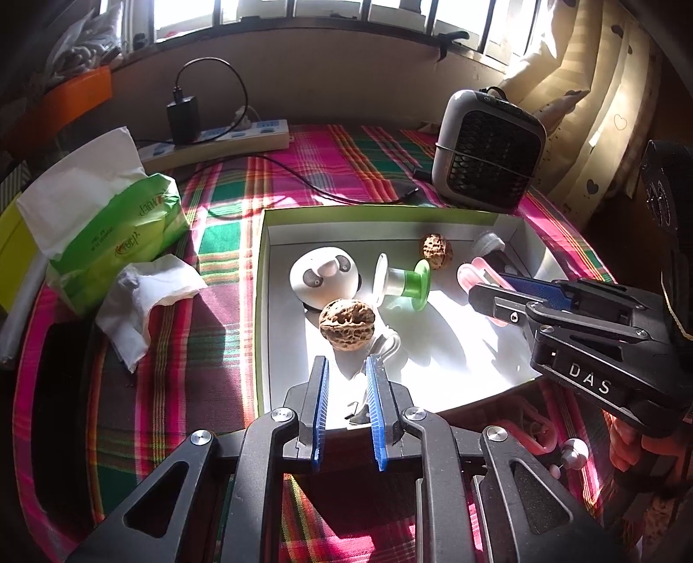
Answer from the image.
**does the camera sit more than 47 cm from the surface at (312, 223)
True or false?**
False

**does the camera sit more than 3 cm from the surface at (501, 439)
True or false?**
True

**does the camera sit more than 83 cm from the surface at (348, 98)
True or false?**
False

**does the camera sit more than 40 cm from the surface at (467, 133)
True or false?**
False

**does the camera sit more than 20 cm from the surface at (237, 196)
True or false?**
True

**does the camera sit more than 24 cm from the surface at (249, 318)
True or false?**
False

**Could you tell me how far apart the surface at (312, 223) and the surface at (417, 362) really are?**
Approximately 11.9 cm.

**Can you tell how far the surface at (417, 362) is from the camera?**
Maybe 15.3 cm.

